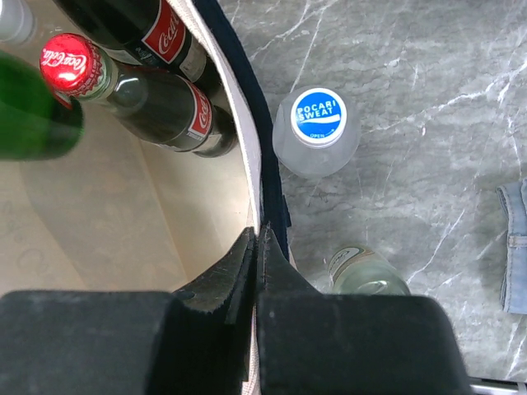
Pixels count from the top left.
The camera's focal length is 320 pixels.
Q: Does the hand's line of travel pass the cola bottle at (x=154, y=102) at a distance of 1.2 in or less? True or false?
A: False.
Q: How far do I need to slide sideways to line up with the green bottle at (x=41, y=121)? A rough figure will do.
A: Should be 6 in to the left.
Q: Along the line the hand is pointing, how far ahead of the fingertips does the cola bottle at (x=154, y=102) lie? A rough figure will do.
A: Estimated 4 in.
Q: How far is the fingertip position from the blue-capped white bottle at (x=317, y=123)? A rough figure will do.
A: About 3 in.
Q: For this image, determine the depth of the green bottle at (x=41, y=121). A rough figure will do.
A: The green bottle at (x=41, y=121) sits about 8 in away.
